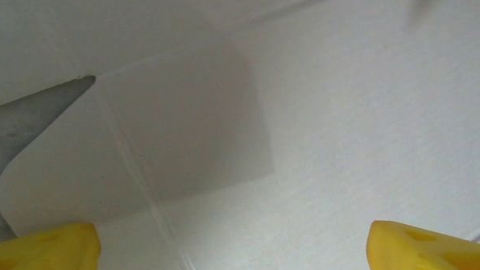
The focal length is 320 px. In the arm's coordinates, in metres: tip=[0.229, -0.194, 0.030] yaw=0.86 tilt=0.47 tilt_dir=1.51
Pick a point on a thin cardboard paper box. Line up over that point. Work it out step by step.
Thin cardboard paper box: pixel (235, 148)
Where the gripper would land: (211, 214)
Gap right in the picture ≈ 0.009 m
Gap up in the picture ≈ 0.023 m
Picture right, in the arm's axes = (cos(yaw), sin(yaw)) = (cos(0.86), sin(0.86)) = (0.652, 0.758)
Picture up, in the arm's axes = (-sin(yaw), cos(yaw)) = (-0.758, 0.652)
Move = gap right * picture right + gap up * picture up = 0.009 * (0.652, 0.758) + 0.023 * (-0.758, 0.652) = (-0.012, 0.022) m
Target = tip + move = (0.229, -0.194) + (-0.012, 0.022) = (0.217, -0.172) m
Length of the move = sqrt((-0.012)^2 + 0.022^2) = 0.025 m
Lined up before moving (within 0.02 m)? 0.025 >= 0.02, so no
